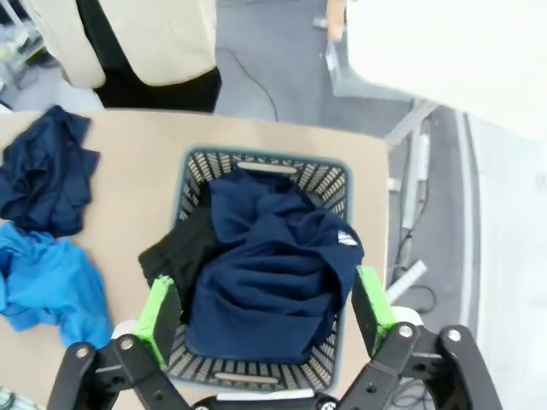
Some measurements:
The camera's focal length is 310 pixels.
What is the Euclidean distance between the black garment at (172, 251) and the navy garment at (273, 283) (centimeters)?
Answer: approx 12.4 cm
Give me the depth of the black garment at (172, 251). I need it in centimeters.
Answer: Approximately 34.3 cm.
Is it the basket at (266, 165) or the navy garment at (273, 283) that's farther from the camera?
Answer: It's the basket.
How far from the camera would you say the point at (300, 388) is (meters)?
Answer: Somewhere near 0.349 m.
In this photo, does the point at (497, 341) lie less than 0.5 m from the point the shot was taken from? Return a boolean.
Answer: False
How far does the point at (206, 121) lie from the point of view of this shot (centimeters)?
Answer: Close to 53.4 cm.
